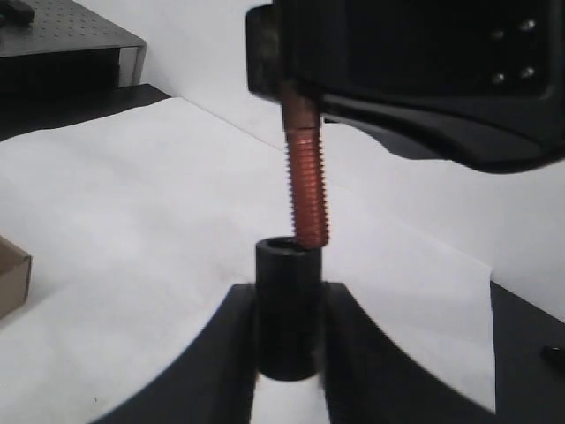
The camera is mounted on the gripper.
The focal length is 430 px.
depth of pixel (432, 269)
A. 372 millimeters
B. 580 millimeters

B

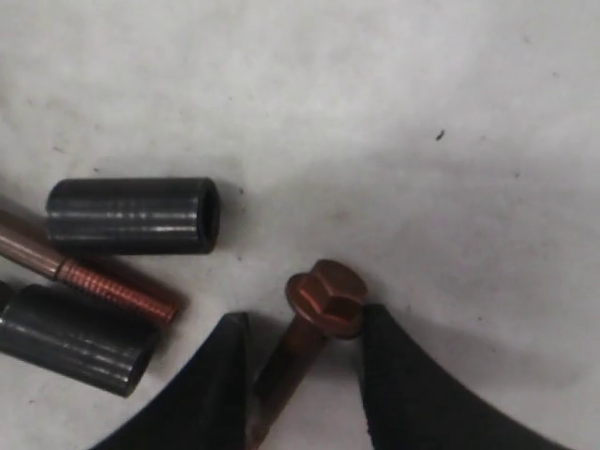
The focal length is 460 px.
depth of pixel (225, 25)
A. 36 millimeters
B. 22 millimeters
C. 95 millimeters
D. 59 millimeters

C

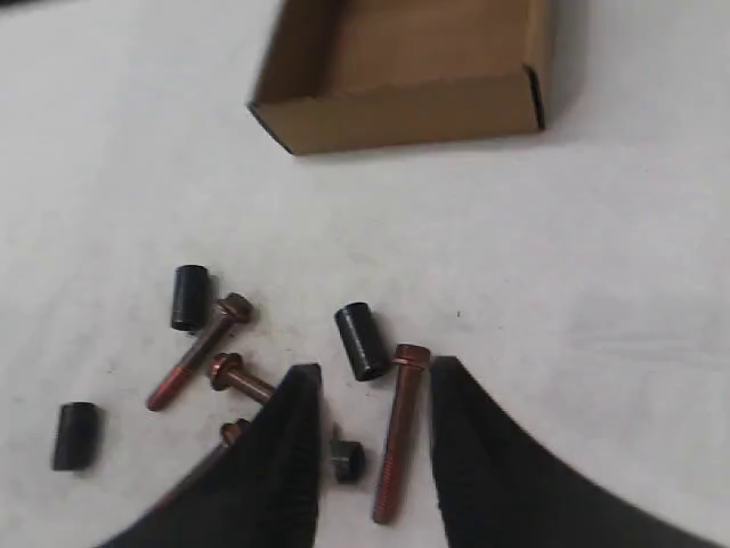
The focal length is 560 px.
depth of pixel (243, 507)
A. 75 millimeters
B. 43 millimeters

A

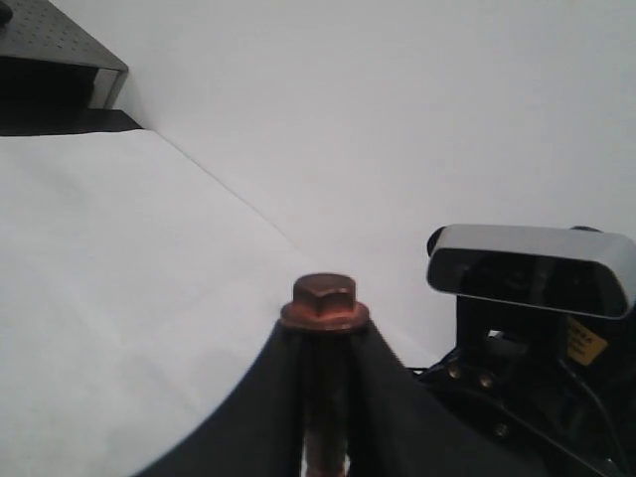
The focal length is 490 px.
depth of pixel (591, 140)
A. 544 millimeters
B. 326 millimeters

A

